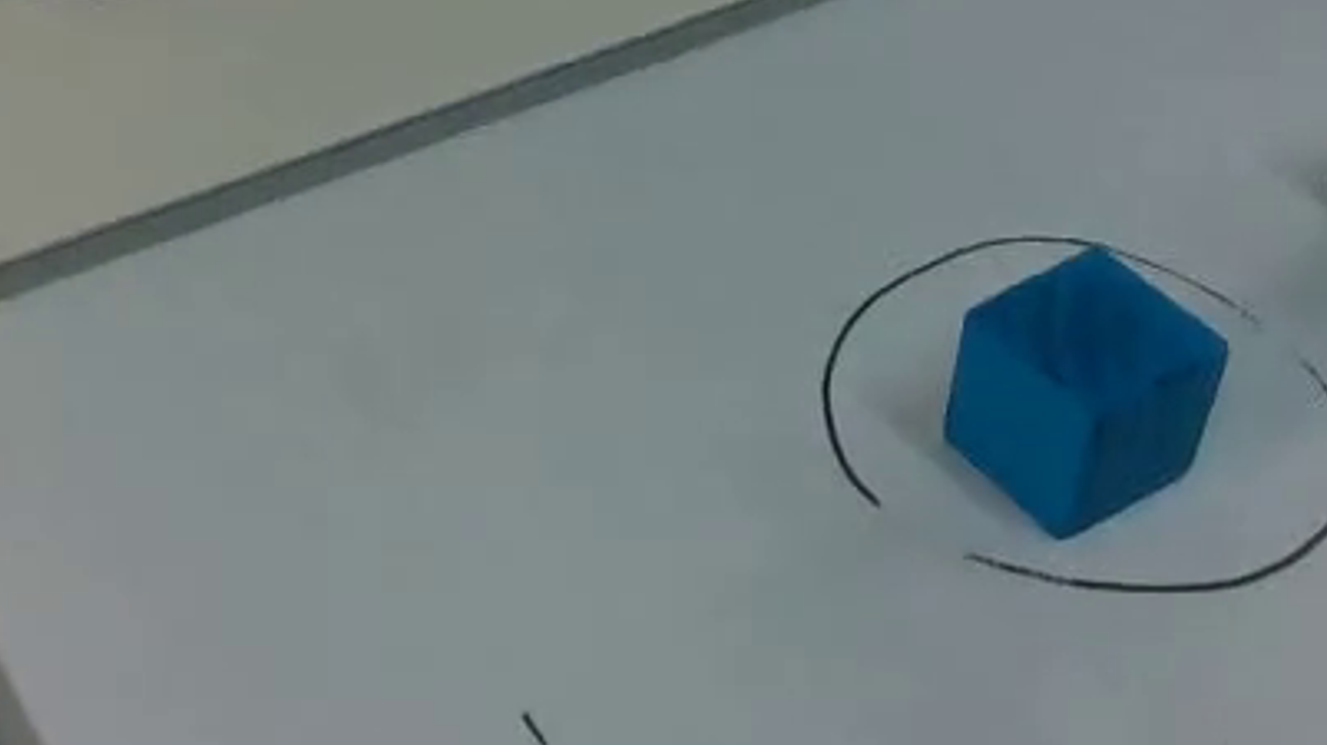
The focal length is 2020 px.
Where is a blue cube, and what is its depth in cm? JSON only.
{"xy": [1087, 379], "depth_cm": 52.0}
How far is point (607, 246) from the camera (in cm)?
64.3
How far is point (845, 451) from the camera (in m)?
0.575
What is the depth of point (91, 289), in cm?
62.8
